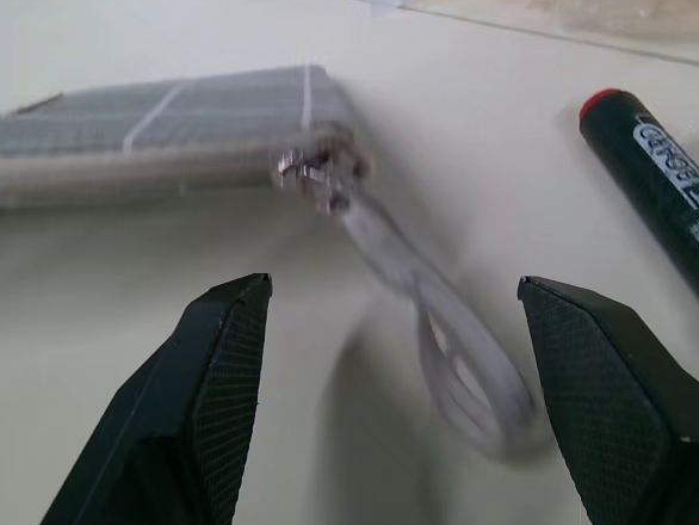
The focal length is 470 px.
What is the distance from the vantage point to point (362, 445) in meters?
0.10

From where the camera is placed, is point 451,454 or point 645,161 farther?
point 645,161

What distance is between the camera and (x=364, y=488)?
9.5cm

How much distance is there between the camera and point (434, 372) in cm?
10.6

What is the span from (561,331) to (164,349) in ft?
0.22

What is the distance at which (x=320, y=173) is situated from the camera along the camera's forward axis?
112 mm

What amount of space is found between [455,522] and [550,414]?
0.088ft

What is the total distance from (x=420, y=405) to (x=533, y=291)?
3.4 centimetres

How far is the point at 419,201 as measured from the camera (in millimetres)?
139

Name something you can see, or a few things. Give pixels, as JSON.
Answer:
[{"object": "zip strap", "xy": [449, 338]}]

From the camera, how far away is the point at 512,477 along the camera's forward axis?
0.09m

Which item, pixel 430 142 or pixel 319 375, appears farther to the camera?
pixel 430 142

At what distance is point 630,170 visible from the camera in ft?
0.45

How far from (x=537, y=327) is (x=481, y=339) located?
0.01 metres

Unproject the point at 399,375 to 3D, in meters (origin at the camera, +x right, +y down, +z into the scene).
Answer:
(0.011, 0.026, 0.108)

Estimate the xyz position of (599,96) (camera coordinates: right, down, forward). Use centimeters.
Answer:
(8.4, -5.6, 15.6)

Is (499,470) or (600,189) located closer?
(499,470)

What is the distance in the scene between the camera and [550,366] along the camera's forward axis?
0.09 m
